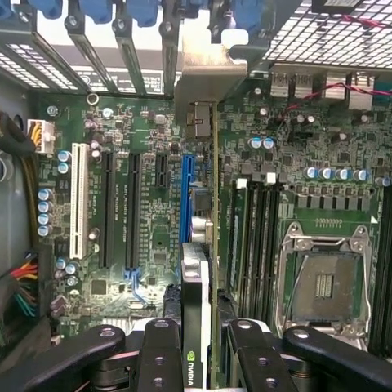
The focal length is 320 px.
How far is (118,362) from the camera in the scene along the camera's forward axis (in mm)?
90

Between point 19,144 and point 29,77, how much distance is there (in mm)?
47

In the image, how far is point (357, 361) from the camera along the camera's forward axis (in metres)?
0.09

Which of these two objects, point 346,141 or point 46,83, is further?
point 346,141

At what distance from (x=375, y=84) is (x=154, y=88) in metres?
0.16

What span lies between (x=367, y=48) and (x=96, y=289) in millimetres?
246

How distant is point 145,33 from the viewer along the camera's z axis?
139 mm

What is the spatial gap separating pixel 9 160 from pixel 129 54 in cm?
10.8

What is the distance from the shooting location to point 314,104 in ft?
0.82

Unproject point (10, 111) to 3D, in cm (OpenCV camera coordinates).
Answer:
(-12.4, -5.7, 20.9)

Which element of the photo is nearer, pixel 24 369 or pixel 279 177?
pixel 24 369

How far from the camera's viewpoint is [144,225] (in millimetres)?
251

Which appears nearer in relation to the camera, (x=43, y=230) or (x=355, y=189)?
(x=43, y=230)

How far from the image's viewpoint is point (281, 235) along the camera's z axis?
261mm

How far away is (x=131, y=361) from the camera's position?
92 millimetres

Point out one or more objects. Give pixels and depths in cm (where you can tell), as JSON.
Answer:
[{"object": "square silver processor socket", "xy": [325, 283], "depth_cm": 26.6}, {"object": "gpu", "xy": [195, 286]}, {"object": "green motherboard", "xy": [148, 229], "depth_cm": 25.2}]

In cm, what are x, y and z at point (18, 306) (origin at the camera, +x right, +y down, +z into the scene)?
(-12.0, 7.4, 20.9)

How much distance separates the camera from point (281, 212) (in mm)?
260
